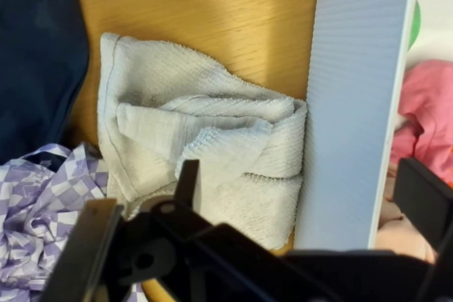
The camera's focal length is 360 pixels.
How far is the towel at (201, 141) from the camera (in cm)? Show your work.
True size ≈ 19.5 cm
Opposite edges: (97, 118), (301, 163)
Apparent size = √((301 - 97)² + (163 - 118)²) = 209 px
Depth = focal length · true size / apparent size = 360 · 19.5 / 209 = 33.6 cm
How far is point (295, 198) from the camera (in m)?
0.374
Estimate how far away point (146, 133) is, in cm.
31.1
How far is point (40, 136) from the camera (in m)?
0.333
